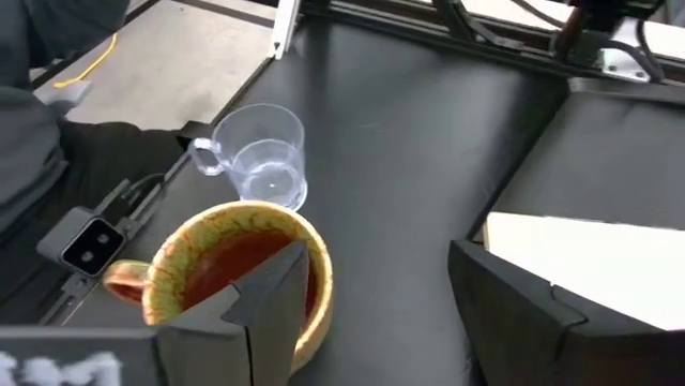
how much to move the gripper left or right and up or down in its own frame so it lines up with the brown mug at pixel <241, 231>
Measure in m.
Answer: Left: 0.079 meters, then down: 0.046 meters
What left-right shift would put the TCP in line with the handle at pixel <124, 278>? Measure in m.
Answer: Left: 0.140 meters
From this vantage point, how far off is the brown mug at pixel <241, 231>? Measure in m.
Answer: ~0.228 meters
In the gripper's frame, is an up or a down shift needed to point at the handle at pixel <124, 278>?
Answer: Down
